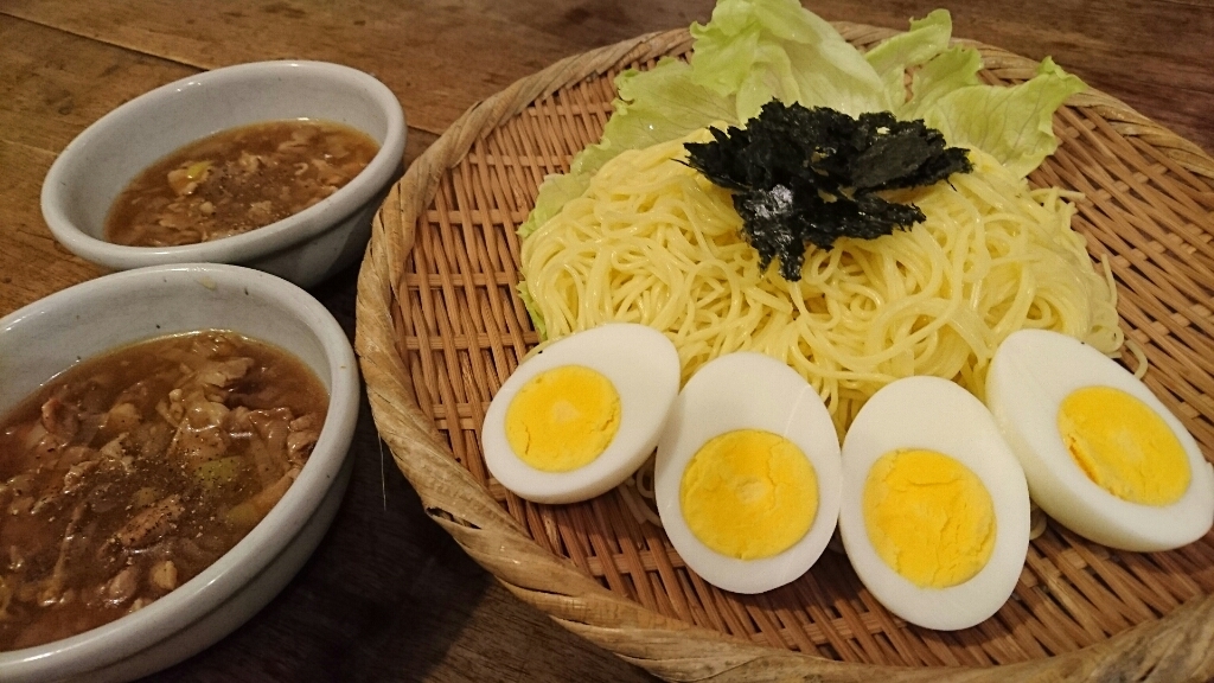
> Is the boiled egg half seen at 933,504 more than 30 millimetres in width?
Yes
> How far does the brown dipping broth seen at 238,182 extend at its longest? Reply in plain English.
Taking its longest dimension, the brown dipping broth seen at 238,182 measures about 94 millimetres.
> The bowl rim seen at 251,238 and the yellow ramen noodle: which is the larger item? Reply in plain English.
Comparing the bowl rim seen at 251,238 and the yellow ramen noodle, the one that measures more along its longest axis is the yellow ramen noodle.
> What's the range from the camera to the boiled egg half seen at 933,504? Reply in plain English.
The picture puts the boiled egg half seen at 933,504 at a depth of 196 millimetres.
